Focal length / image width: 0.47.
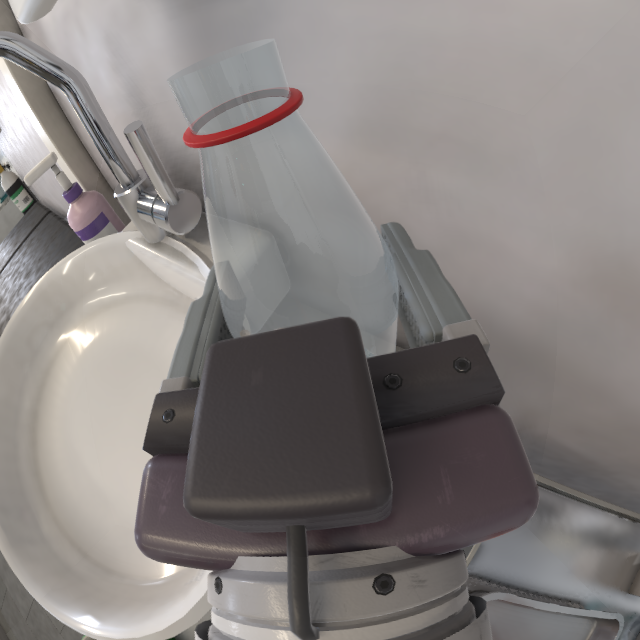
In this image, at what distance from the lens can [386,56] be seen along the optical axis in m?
0.101

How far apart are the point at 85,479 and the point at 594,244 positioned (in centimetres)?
53.3

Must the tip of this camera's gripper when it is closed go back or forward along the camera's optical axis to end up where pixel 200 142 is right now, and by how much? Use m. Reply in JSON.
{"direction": "back", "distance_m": 0.100}

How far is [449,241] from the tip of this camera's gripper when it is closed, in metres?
0.096

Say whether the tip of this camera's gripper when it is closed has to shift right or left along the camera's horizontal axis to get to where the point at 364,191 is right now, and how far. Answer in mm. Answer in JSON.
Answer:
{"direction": "right", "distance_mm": 35}

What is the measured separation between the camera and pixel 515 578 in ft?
0.691

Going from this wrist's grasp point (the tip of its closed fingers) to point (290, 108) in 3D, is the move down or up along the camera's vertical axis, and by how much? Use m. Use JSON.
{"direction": "up", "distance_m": 0.017}

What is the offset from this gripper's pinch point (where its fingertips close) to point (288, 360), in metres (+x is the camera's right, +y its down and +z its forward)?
(0.000, 0.037, -0.104)

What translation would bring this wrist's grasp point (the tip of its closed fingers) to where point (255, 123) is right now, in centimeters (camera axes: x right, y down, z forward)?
(-0.8, -1.2, -10.2)

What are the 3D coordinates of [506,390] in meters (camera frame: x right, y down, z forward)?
(0.206, 0.078, 0.284)

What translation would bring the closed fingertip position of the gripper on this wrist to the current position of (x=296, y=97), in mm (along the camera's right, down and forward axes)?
(0, -23, -97)

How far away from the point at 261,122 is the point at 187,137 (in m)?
0.021

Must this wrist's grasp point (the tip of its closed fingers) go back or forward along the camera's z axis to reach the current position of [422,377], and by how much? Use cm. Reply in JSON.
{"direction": "back", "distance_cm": 8.8}

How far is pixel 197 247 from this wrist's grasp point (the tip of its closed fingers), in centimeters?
17.5

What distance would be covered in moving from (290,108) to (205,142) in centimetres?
2.0

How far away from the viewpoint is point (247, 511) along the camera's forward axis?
3.5 centimetres

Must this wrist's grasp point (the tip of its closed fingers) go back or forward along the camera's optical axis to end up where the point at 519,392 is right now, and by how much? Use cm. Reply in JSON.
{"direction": "forward", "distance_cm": 11.5}

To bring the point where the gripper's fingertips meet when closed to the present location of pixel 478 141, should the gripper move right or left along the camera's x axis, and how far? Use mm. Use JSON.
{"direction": "right", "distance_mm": 83}

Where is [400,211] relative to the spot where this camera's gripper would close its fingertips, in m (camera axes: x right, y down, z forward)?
(0.058, -0.041, 0.029)

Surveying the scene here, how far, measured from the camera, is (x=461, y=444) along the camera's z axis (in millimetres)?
53
